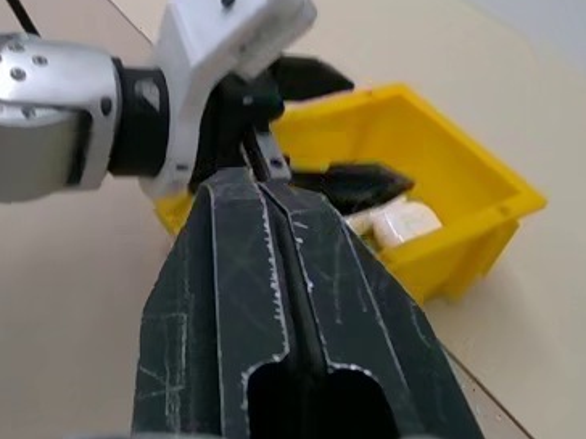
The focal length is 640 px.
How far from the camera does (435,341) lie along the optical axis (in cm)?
6.8

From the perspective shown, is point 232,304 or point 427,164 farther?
point 427,164

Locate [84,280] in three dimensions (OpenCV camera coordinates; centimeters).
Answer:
(-11.5, 3.4, 34.4)

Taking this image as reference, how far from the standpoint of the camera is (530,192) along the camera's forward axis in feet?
1.257

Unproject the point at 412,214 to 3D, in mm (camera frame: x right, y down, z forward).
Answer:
(68, -3, 378)

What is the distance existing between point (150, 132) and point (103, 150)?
0.065 ft

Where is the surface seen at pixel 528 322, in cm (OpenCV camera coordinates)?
(13.9, 6.0, 40.7)

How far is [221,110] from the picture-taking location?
0.817ft

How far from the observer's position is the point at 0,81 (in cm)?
21.3

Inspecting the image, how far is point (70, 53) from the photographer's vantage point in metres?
0.233

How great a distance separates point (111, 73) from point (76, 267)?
149 millimetres

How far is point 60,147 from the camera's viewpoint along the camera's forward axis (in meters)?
0.230

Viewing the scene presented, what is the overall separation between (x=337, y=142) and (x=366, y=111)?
2.8 centimetres

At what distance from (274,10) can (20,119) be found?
0.098 metres

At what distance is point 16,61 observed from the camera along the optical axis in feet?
0.721

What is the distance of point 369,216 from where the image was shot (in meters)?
0.370

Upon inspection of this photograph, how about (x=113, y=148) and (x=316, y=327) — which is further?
(x=113, y=148)

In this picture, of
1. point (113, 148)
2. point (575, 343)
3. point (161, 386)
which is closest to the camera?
point (161, 386)

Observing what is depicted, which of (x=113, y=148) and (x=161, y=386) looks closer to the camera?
(x=161, y=386)

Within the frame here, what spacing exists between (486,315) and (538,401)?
5.3 cm

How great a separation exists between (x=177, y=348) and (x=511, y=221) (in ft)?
1.066

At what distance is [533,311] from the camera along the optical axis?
0.415 meters

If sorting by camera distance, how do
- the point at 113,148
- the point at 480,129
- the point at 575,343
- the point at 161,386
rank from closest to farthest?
1. the point at 161,386
2. the point at 113,148
3. the point at 575,343
4. the point at 480,129
